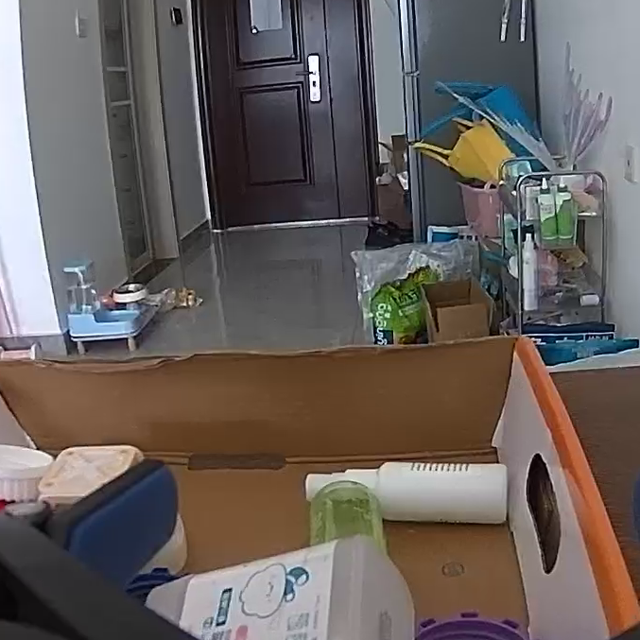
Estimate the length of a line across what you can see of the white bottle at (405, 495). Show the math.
True span ≈ 2.7 cm
Opposite edges: (405, 521), (407, 463)
Span in the image = √((407 - 405)² + (521 - 463)²) = 58 px
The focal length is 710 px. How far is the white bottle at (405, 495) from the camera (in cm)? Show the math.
Depth = focal length · true span / span in the image = 710 · 2.7 / 58 = 33.1 cm
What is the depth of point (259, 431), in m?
0.38
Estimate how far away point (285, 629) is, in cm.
17.8
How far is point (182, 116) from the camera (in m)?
4.10
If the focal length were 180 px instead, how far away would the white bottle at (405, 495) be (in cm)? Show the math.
Depth = focal length · true span / span in the image = 180 · 2.7 / 58 = 8.4 cm
